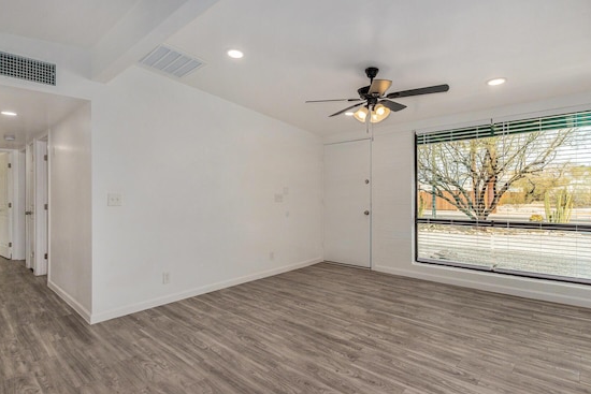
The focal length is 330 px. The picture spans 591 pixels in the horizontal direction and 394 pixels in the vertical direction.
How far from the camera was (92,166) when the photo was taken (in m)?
3.35

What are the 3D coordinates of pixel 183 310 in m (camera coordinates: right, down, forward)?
(-1.26, 1.27, 3.66)

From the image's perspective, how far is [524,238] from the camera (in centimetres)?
434

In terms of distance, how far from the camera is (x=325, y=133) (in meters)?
6.11

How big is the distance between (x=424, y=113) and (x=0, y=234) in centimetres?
833

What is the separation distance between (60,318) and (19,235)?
3.91 m

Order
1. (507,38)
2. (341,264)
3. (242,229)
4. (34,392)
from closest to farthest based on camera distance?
1. (34,392)
2. (507,38)
3. (242,229)
4. (341,264)

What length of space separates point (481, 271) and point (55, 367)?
194 inches

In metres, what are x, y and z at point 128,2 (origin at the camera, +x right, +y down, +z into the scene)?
(-1.28, -1.48, 2.48)

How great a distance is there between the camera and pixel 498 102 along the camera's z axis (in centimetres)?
422

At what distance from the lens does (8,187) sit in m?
6.30

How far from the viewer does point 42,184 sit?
503 cm

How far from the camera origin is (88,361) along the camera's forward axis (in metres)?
2.60

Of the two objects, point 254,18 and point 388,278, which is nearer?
point 254,18

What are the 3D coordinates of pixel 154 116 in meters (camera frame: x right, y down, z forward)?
(-1.64, -0.93, 3.78)

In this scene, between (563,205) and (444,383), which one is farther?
(563,205)

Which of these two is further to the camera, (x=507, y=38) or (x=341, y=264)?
(x=341, y=264)

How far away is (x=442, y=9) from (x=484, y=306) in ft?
10.6

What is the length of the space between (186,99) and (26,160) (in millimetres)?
3950

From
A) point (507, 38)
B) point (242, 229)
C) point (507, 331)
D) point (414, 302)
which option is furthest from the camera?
point (242, 229)

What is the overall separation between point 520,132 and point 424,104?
127 cm

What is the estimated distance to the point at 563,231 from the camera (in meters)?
4.07

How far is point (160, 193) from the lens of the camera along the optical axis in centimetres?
384
